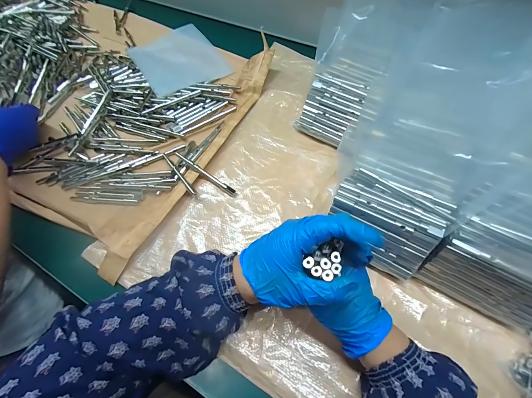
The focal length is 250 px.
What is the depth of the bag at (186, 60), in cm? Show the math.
Edge pixels: (127, 53), (232, 72)
Physical span: about 23.0 cm
Span in pixels = sqrt((232 - 127)^2 + (72 - 53)^2) = 107 px
Depth = focal length * physical span / span in pixels = 250 * 23.0 / 107 = 53.7 cm
